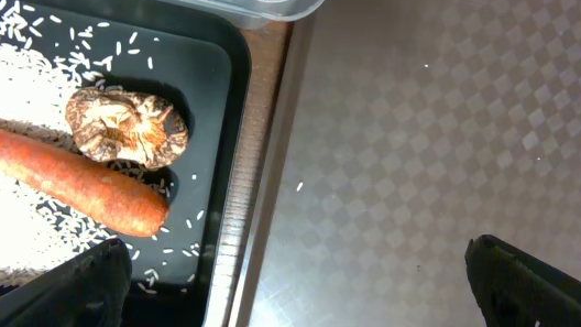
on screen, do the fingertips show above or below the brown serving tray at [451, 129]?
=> below
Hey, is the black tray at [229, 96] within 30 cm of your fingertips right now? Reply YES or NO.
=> YES
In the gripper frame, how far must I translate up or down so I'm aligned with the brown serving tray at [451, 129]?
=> down: 3.9 cm
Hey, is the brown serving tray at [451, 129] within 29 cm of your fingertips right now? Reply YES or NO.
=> YES
